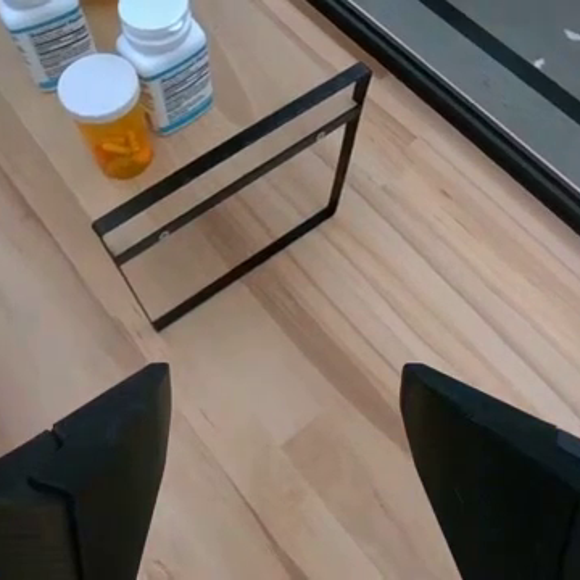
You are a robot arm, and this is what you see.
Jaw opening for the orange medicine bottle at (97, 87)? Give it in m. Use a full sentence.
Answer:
The true width of the orange medicine bottle at (97, 87) is 0.040 m.
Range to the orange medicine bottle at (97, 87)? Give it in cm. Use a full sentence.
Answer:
The camera is separated from the orange medicine bottle at (97, 87) by 29.2 cm.
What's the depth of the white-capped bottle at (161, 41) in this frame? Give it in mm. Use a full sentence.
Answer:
The white-capped bottle at (161, 41) is at a depth of 290 mm.
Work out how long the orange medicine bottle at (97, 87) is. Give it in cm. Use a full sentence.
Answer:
Measured end to end, the orange medicine bottle at (97, 87) is approximately 7.3 cm.
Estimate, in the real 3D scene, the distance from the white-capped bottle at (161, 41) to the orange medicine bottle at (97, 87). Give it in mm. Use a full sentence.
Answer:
The vector from the white-capped bottle at (161, 41) to the orange medicine bottle at (97, 87) has a length of 44 mm.
